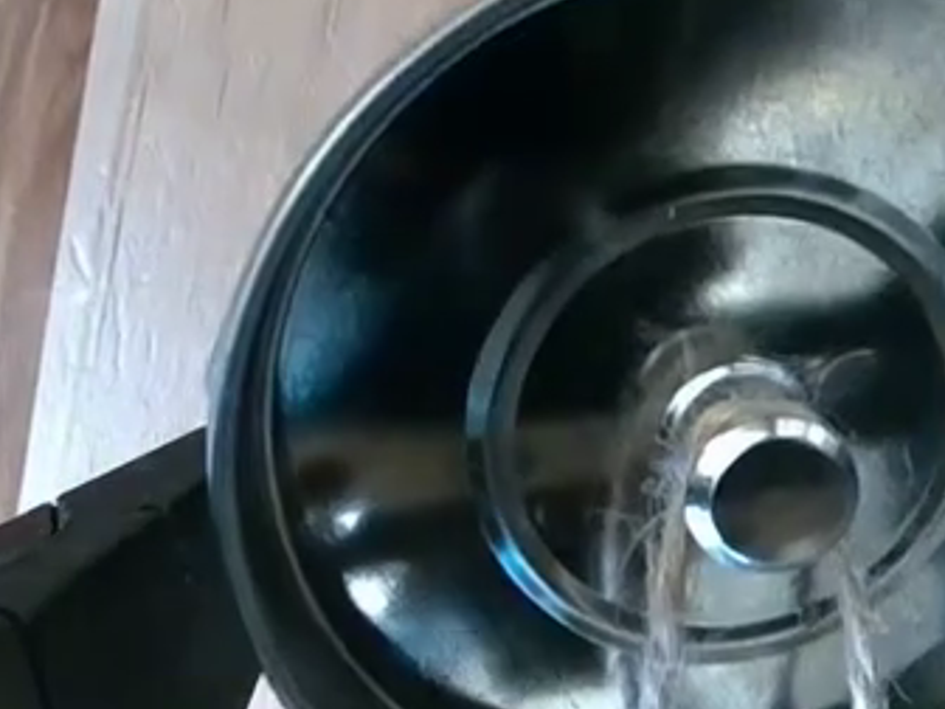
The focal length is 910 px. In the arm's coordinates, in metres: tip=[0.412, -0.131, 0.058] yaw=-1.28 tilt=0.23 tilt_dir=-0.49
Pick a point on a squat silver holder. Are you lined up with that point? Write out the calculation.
Squat silver holder: pixel (752, 339)
Spot straight below the gripper: (658, 448)
Offset right in the picture: about 0.002 m
Offset up in the picture: about 0.019 m
Picture right, in the arm's axes = (cos(yaw), sin(yaw)) = (cos(-1.28), sin(-1.28)) = (0.287, -0.958)
Picture up, in the arm's axes = (-sin(yaw), cos(yaw)) = (0.958, 0.287)
Move = offset right * picture right + offset up * picture up = 0.002 * (0.287, -0.958) + 0.019 * (0.958, 0.287) = (0.019, 0.004) m
Target = tip + move = (0.412, -0.131) + (0.019, 0.004) = (0.431, -0.127) m
Length of the move = sqrt(0.019^2 + 0.004^2) = 0.019 m
Lined up (within 0.02 m)? 0.019 < 0.02, so yes
